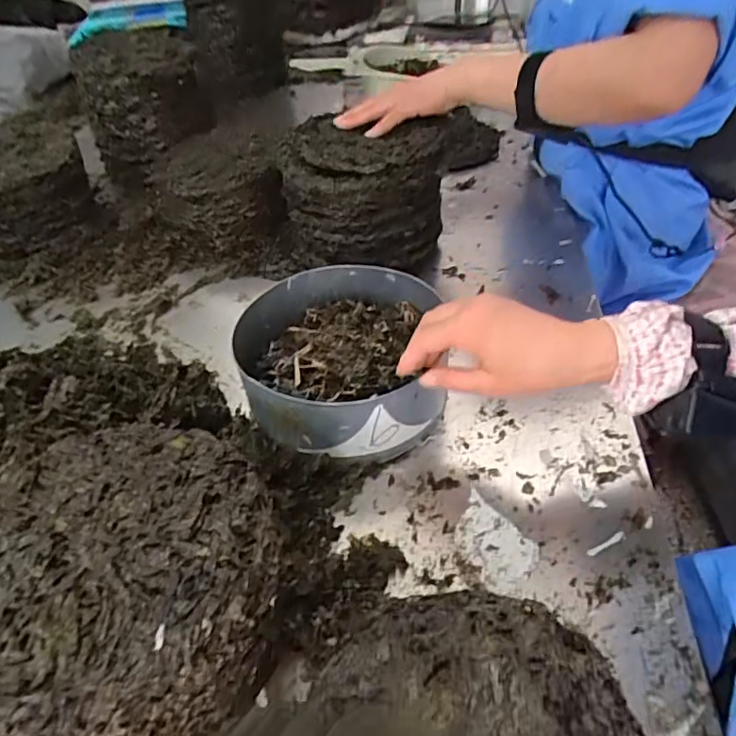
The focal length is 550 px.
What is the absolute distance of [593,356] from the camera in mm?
389

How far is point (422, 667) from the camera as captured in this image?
33.5cm

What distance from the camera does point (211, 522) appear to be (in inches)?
12.86

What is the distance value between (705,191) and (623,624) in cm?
74.7

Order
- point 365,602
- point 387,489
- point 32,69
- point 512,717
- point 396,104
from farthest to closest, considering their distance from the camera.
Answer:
point 32,69 → point 396,104 → point 387,489 → point 365,602 → point 512,717

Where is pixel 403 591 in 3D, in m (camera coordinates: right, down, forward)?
(0.027, 0.169, 0.416)

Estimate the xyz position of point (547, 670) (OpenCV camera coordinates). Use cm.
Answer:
(10.8, 18.2, 33.0)

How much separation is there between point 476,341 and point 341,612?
22.1 centimetres

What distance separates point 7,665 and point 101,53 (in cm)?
89.6

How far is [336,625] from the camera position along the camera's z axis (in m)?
0.39

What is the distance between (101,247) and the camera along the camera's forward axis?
2.679 ft

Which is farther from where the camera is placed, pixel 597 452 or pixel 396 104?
pixel 396 104

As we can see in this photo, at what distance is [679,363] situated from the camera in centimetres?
36.4

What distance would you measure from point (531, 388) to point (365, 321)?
250 millimetres

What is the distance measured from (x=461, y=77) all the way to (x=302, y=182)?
0.28m

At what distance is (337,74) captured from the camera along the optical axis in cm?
143.2

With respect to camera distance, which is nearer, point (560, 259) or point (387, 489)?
point (387, 489)

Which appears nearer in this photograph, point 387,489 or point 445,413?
point 387,489

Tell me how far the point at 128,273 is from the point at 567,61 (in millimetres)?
616

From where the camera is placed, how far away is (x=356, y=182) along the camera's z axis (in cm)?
63.9

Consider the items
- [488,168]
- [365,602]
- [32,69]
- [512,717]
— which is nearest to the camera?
[512,717]

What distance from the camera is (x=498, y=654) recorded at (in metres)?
0.34

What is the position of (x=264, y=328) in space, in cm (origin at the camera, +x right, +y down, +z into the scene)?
(-10.8, -4.1, 57.2)
